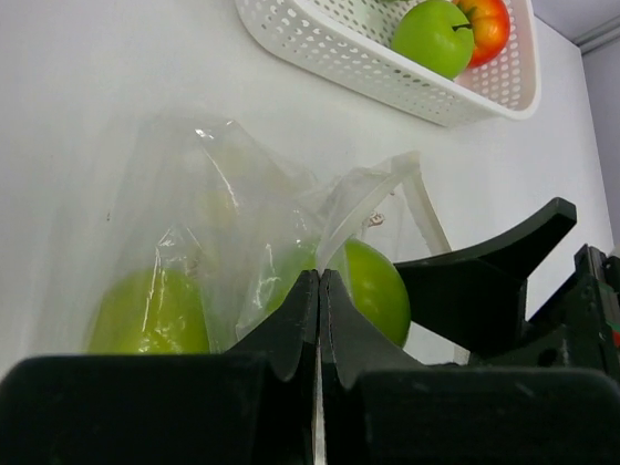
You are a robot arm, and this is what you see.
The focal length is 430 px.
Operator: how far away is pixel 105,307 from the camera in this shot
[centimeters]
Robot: The depth is 26.7 cm.
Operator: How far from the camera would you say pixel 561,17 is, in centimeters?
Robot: Depth: 72.6 cm.
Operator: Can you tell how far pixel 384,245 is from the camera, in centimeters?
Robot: About 39.2 cm.
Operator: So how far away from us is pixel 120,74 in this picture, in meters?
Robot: 0.298 m.
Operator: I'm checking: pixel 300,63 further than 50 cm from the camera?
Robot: No.
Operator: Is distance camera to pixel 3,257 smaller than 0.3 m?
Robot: Yes.
